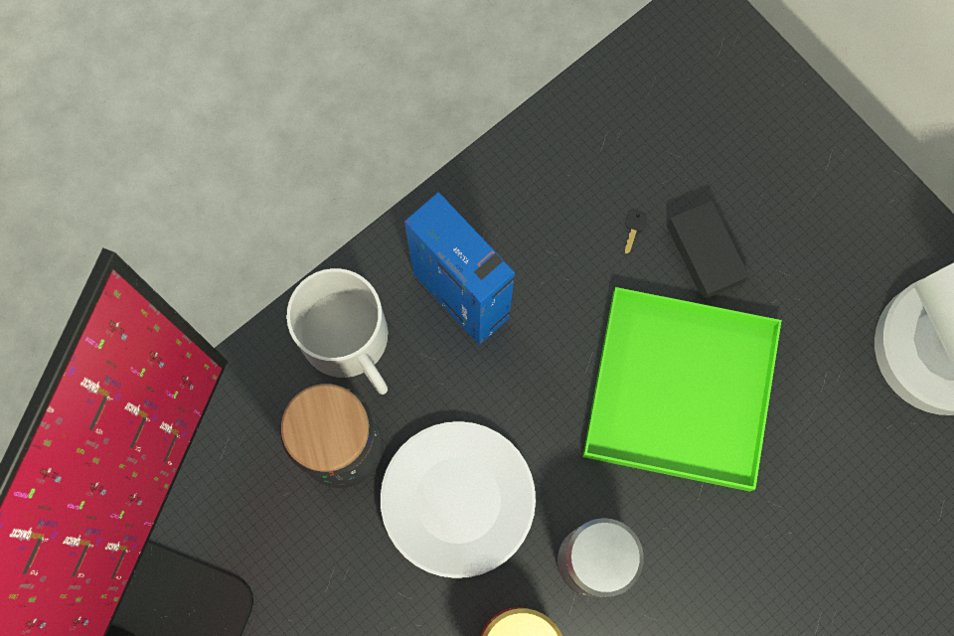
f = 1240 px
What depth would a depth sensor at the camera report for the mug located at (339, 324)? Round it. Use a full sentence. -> The distance from the camera to the mug located at (339, 324) is 1.2 meters.
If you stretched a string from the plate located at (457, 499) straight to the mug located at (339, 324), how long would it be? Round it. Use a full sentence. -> As the crow flies, the plate located at (457, 499) to the mug located at (339, 324) is 0.2 meters.
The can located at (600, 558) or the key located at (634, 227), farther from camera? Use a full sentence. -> Out of the can located at (600, 558) and the key located at (634, 227), the one further from the camera is the key.
